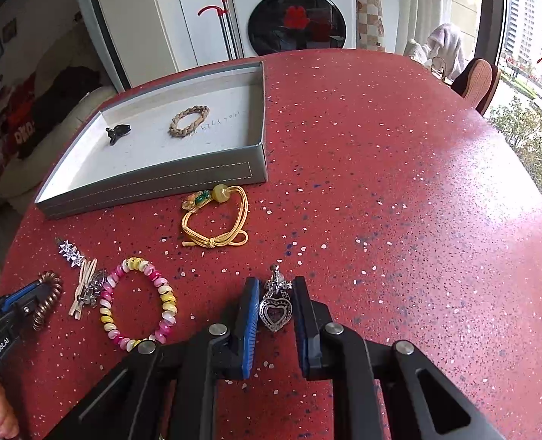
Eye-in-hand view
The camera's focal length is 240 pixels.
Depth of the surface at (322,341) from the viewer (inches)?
2.8 in.

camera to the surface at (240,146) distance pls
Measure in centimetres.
20.7 cm.

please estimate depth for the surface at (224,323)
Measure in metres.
0.077 m.

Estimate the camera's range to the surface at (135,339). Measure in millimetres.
120 mm.

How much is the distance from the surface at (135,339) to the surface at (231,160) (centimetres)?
13.9 cm.

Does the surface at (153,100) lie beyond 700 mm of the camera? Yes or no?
No.

